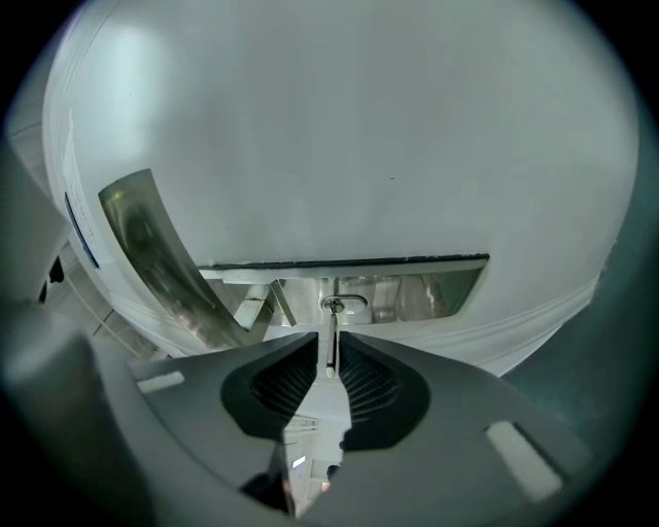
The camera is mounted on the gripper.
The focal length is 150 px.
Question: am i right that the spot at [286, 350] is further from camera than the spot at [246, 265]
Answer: nope

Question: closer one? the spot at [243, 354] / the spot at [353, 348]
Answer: spot at [243, 354]

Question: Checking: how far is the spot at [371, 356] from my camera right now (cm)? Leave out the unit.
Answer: 7.1

